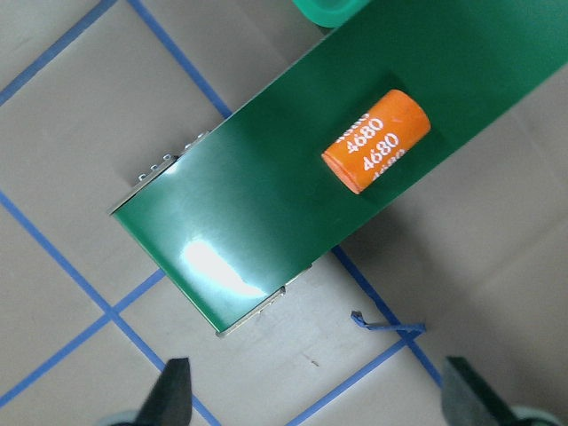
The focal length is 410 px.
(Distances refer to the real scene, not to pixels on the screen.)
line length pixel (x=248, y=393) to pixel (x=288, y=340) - 81 millimetres.
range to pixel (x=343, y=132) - 362 millimetres.
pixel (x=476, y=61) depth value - 357 millimetres.
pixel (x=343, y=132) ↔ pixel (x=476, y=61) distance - 131 millimetres.
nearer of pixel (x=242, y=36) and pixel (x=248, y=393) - Pixel (x=242, y=36).
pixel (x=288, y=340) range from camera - 472 millimetres.
